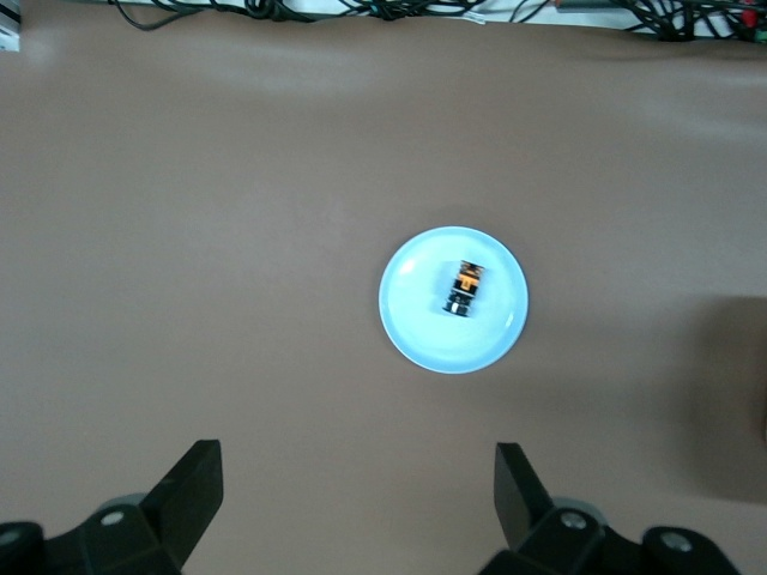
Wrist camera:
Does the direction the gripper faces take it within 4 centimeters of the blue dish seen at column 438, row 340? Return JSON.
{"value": false}

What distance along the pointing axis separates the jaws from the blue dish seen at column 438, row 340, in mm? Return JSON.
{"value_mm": 433}

